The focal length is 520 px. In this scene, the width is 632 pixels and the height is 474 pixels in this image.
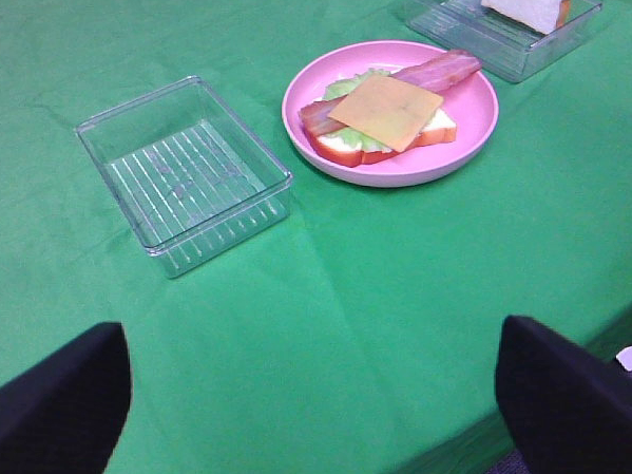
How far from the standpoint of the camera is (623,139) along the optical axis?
50.5cm

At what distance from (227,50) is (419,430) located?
0.50 meters

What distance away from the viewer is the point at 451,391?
1.198 feet

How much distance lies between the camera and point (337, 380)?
37.4 centimetres

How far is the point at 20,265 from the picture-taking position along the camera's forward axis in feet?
1.50

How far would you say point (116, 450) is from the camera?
354 millimetres

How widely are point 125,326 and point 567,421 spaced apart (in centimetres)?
37.4

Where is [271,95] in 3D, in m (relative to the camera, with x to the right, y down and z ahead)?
(-0.050, -0.160, 0.585)

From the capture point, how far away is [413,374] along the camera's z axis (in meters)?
0.37

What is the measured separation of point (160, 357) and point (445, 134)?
326 millimetres

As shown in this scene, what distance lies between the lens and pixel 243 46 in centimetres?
65.1

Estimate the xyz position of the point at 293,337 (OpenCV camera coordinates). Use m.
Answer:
(-0.017, 0.076, 0.397)

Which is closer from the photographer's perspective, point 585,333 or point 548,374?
point 548,374

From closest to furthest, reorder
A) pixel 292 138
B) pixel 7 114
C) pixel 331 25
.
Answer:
pixel 292 138, pixel 7 114, pixel 331 25

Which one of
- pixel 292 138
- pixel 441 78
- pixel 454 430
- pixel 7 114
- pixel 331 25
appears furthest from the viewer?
pixel 331 25

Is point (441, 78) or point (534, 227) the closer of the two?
point (534, 227)

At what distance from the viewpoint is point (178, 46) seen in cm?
66.1

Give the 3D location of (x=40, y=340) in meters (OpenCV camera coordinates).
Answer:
(-0.214, 0.080, 0.409)

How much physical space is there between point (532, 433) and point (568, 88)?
541 mm

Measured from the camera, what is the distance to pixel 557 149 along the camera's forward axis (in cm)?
50.3

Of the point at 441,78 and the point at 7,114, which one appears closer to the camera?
the point at 441,78

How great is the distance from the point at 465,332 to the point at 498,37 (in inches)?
13.15

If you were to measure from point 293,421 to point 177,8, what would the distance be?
1.973ft
